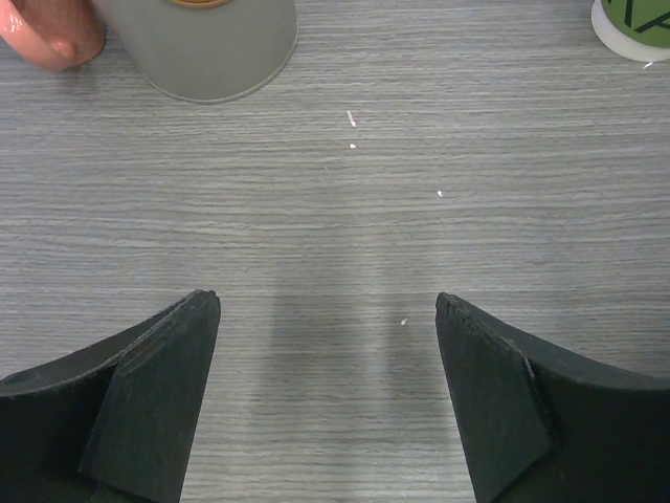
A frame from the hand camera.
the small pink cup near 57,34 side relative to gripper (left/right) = Left
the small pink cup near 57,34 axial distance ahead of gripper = 15.3 centimetres
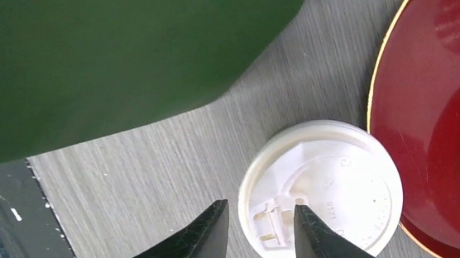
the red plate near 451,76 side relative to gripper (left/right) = Right
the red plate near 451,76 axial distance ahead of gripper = 15.1 centimetres
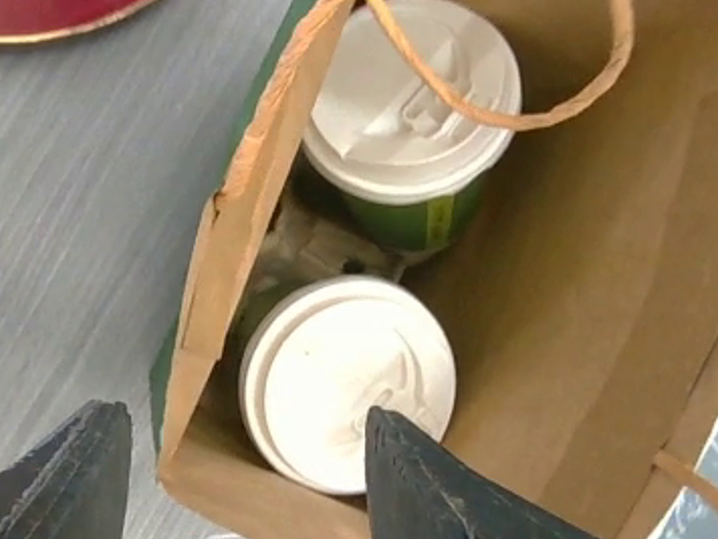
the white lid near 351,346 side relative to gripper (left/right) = Right
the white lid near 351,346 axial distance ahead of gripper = 11.0 centimetres
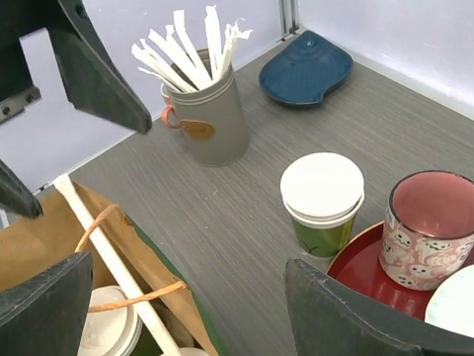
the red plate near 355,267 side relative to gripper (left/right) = Right
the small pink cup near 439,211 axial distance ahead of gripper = 16.9 centimetres
